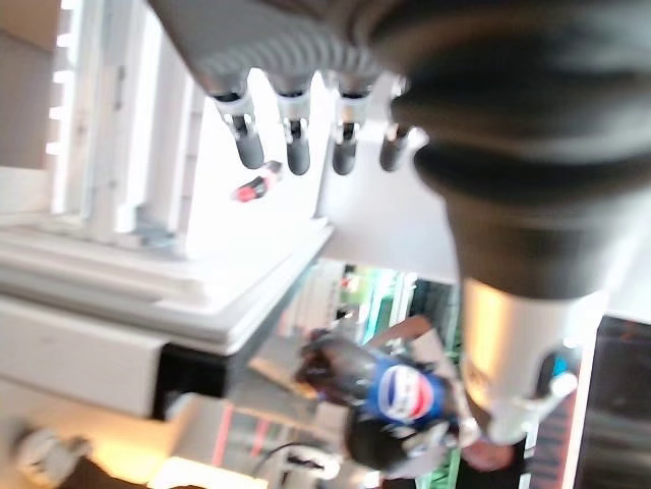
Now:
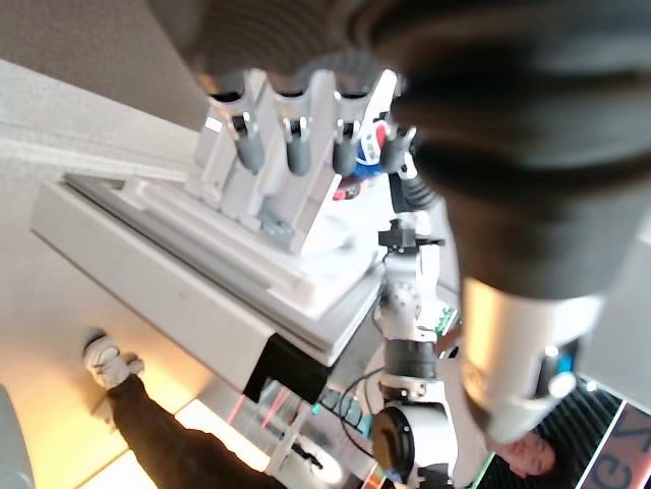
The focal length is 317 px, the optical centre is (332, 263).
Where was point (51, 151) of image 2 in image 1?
out of view
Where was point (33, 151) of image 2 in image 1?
out of view
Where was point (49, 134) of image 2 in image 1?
out of view
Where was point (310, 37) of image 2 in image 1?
on the gripper
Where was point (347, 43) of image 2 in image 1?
on the gripper
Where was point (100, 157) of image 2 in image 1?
out of view
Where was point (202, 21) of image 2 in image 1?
on the gripper
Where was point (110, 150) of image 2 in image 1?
out of view
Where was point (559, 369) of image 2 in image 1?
on the gripper
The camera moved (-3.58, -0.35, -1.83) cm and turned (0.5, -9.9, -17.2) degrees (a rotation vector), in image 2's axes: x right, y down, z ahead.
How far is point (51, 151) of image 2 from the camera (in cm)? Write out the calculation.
Same point in image 1: out of view, so can't triangulate
Depth: about 66.9 cm
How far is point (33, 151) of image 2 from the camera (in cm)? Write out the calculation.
Same point in image 1: out of view, so can't triangulate
Depth: about 63.7 cm
